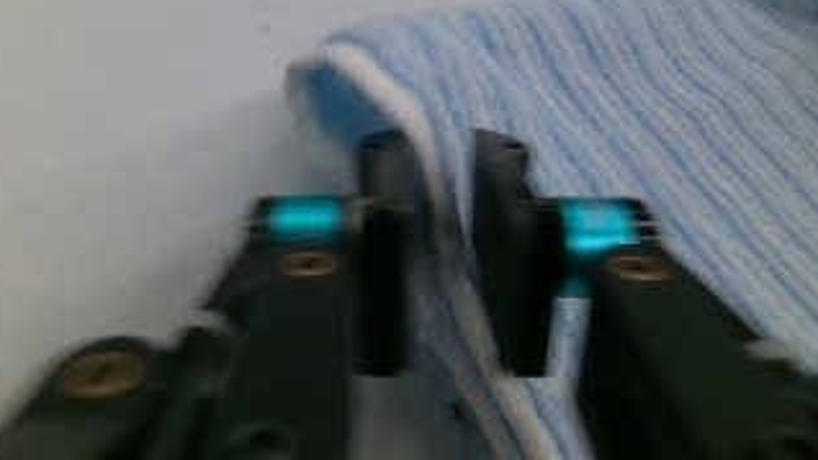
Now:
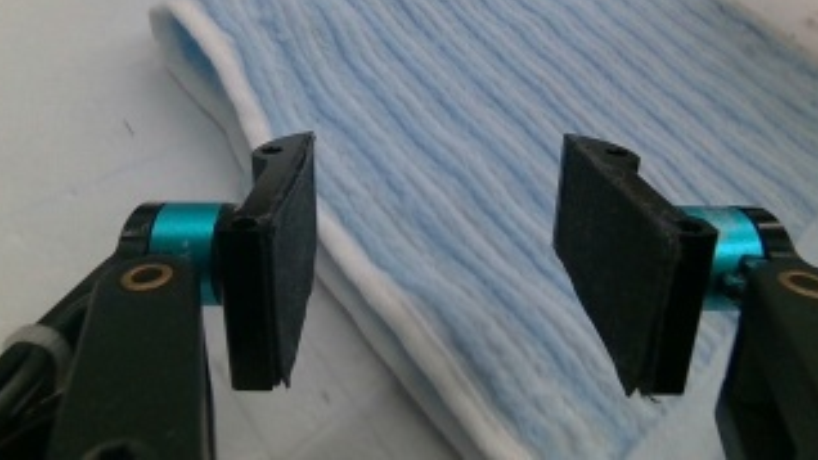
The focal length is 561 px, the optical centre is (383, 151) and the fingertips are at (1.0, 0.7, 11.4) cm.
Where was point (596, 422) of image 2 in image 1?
out of view
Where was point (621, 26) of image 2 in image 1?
[811, 115]
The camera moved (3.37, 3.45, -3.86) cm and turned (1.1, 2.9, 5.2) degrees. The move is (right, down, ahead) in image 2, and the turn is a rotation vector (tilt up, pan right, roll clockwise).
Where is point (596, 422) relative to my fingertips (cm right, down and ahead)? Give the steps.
Same point in image 1: out of view, so can't triangulate
Depth ≈ 13.7 cm
Right of the camera = (x − centre x) × depth / focal length = (596 − 383) × 13.7 / 561 = 5.2 cm
Down from the camera = (y − centre y) × depth / focal length = (422 − 151) × 13.7 / 561 = 6.6 cm
Offset = (right, down, depth) − fingertips = (5.2, 6.6, 13.7) − (1.0, 0.7, 11.4) = (4.2, 5.9, 2.3) cm
Would the fingertips close on that exact spot? no
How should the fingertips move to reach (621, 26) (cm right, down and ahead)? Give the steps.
Same point in image 1: (811, 115)
Lens distortion: small
Corrected for the turn = (811, 115) rotated by (-1.1, -2.9, -5.2) degrees = (763, 91)
Disparity in x = 763 − 621 = 142 px
Pixels from centre = 763 − 383 = 380 px
Depth = (focal length × move right − pixels from centre × move ahead) / disparity = (561 × 3.37 − 380 × (-3.86)) / 142 = (1890.57 − (-1466.8)) / 142 = 3357.37 / 142 = 23.6 cm
Right of the camera = (x − centre x) × depth / focal length = (621 − 383) × 23.6 / 561 = 10.0 cm
Down from the camera = (y − centre y) × depth / focal length = (26 − 151) × 23.6 / 561 = -5.3 cm
Offset = (right, down, depth) − fingertips = (10.0, -5.3, 23.6) − (1.0, 0.7, 11.4) = (9.0, -6.0, 12.2) cm
Would the fingertips close on that exact spot? no
